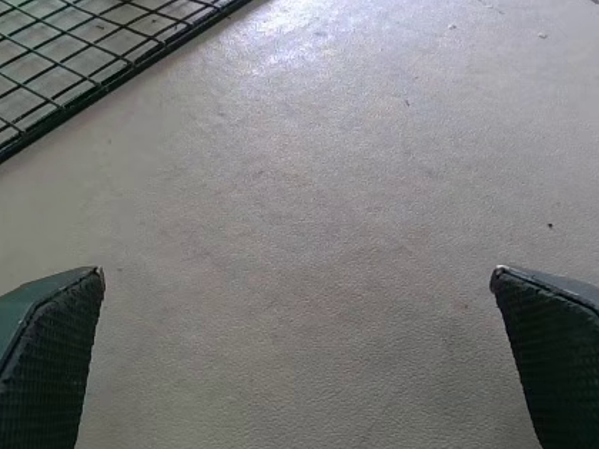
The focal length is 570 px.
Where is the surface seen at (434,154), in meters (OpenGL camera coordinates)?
(0.033, 0.017, -0.144)

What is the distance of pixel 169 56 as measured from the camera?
0.162 m

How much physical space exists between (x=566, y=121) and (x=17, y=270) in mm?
139

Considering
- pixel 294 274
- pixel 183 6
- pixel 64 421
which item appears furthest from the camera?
pixel 183 6

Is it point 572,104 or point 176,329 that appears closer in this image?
point 176,329

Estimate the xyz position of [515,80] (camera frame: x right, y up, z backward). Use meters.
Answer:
(0.061, 0.041, -0.166)

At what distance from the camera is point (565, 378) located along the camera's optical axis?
0.085 m

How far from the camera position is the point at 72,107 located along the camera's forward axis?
141 millimetres

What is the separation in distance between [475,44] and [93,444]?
15.4 cm

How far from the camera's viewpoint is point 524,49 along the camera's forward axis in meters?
0.176

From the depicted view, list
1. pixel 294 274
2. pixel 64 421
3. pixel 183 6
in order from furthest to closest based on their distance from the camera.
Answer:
pixel 183 6
pixel 294 274
pixel 64 421

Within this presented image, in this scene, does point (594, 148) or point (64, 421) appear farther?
point (594, 148)

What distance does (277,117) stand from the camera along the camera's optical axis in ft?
0.491

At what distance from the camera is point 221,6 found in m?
0.178

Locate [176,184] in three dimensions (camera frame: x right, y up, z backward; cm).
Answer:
(-2.9, 0.9, -13.1)

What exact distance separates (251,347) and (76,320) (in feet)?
0.107

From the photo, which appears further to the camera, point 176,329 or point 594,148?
point 594,148

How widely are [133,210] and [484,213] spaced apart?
0.079 m

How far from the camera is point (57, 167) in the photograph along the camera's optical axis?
0.129 m

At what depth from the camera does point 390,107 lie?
0.156m

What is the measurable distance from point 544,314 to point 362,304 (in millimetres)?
34

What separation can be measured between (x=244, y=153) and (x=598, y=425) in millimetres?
94

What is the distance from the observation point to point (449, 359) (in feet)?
0.337
